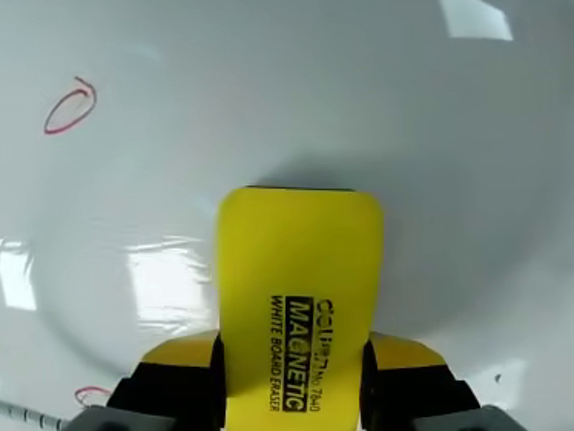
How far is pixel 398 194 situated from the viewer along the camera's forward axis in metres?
0.116

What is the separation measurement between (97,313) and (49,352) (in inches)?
2.33

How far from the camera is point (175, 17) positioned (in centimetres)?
11.8

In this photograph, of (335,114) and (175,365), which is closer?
(175,365)

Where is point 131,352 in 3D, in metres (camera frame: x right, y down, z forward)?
(-0.075, 0.067, 0.134)

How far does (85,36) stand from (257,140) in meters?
0.111

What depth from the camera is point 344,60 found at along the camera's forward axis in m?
0.113

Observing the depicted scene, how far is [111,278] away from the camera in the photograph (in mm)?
131

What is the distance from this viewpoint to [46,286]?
0.448 ft

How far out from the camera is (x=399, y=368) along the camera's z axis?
76 mm

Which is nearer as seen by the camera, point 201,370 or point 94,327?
point 201,370

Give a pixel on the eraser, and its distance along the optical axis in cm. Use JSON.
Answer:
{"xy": [298, 336], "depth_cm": 8.6}

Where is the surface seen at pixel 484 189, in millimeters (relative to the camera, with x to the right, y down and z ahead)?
(79, -9, 112)

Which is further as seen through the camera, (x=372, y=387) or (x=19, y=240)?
(x=19, y=240)

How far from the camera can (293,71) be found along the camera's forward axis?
0.115 meters

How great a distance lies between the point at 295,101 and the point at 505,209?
0.097 m

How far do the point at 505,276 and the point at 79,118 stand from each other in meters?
0.207

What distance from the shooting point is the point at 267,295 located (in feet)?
0.284
